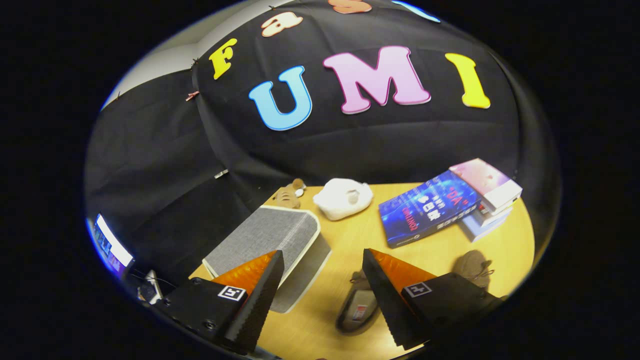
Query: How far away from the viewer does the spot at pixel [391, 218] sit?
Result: About 42.0 cm
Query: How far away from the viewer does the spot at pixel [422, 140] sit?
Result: About 55.5 cm
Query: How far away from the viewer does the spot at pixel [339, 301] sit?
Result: About 28.0 cm
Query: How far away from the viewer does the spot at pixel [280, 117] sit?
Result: About 69.4 cm
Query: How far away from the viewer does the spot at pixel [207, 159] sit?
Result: About 89.4 cm
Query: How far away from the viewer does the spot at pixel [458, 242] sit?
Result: About 29.6 cm
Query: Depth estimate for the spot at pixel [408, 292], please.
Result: About 6.0 cm
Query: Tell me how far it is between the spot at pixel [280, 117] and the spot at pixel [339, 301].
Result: About 82.5 cm
